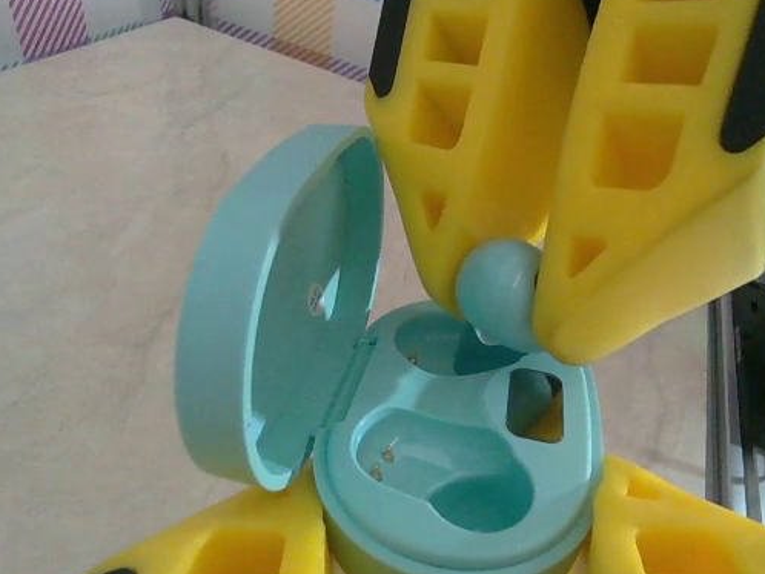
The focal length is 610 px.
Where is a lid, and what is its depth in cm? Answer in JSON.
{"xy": [281, 287], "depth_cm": 8.6}
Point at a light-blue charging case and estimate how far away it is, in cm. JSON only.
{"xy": [407, 494], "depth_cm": 7.2}
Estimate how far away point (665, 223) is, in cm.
7.1
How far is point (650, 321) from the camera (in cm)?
8.7
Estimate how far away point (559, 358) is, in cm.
8.9
